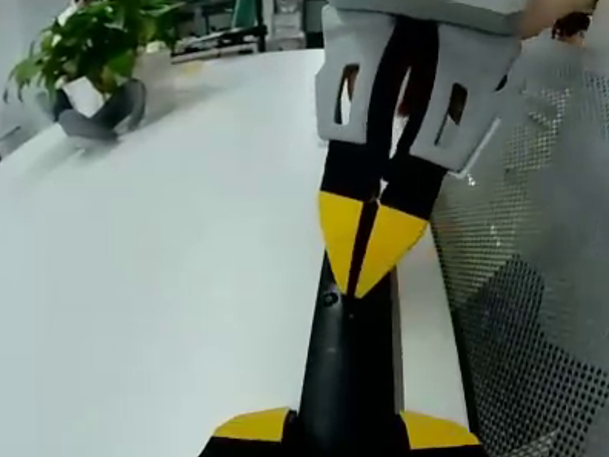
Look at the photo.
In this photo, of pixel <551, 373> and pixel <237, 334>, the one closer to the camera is pixel <551, 373>.
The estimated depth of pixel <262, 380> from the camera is 140 mm.
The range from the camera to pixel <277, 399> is 132 mm.
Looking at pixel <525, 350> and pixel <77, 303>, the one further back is pixel <77, 303>.
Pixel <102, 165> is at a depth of 390 mm.
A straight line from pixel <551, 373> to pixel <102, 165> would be 517 mm long.
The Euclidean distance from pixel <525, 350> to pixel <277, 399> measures 127 mm.
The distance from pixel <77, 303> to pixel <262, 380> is 153 mm.
